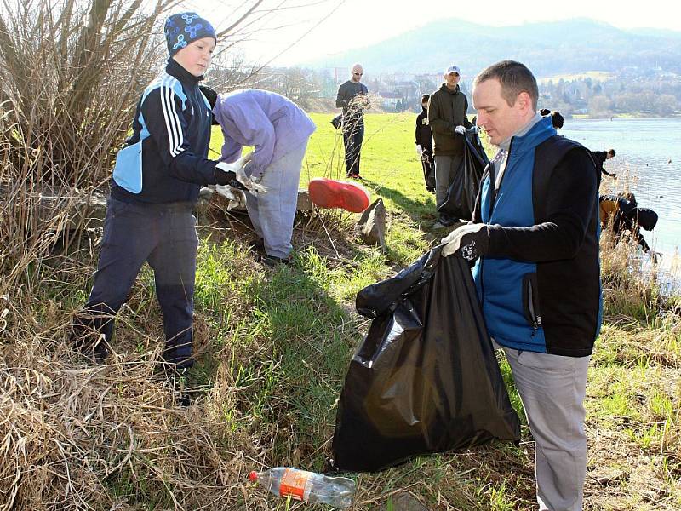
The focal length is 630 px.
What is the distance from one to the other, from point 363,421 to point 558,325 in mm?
732

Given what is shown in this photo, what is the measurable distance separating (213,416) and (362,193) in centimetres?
342

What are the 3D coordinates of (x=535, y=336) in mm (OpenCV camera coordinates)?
(632, 264, 2047)

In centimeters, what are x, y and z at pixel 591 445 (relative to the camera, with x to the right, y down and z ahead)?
(121, 92, 304)

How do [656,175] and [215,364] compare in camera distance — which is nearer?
[215,364]

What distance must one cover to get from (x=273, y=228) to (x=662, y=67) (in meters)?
66.3

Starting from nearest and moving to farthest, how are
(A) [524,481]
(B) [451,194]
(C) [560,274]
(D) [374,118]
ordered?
1. (C) [560,274]
2. (A) [524,481]
3. (B) [451,194]
4. (D) [374,118]

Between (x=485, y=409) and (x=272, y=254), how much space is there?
2.95 metres

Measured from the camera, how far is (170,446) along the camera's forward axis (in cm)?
228

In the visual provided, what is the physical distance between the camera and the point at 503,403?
2.16m

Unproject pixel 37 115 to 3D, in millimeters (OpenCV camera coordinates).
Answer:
(-1754, -812, 3648)

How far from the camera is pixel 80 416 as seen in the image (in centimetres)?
219

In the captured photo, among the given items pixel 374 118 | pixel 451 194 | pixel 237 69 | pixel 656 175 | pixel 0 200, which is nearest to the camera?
pixel 0 200

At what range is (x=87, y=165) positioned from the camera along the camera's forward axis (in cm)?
364

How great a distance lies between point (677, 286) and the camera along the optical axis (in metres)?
5.66

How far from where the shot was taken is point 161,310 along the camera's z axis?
332cm

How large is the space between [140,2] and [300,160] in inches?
59.4

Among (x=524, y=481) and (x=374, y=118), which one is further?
(x=374, y=118)

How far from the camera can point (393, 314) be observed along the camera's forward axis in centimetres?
217

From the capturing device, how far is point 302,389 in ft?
10.5

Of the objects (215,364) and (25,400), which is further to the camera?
(215,364)

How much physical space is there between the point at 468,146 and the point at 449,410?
202 inches

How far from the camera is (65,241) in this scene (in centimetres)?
389
